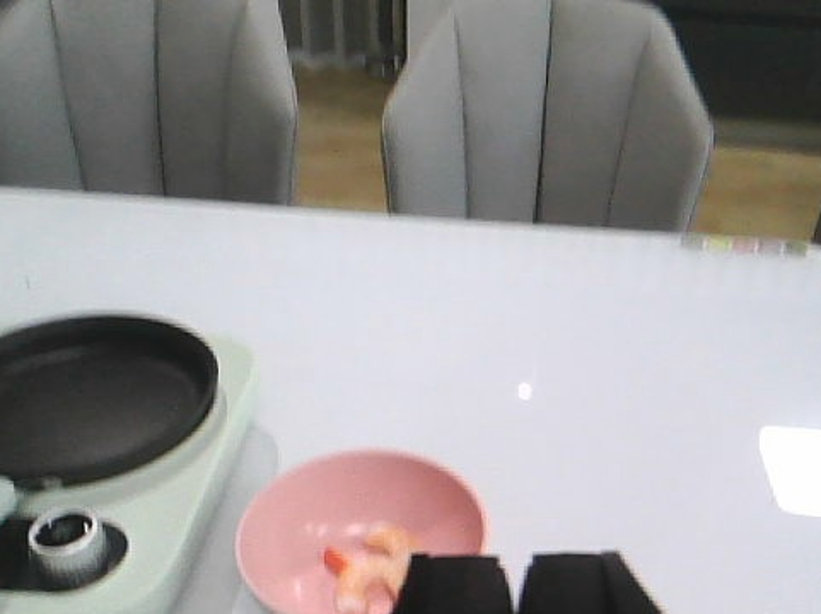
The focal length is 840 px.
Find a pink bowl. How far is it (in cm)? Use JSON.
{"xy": [325, 503], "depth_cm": 50.4}
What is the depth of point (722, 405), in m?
0.674
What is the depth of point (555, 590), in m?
0.104
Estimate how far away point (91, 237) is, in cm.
82.3
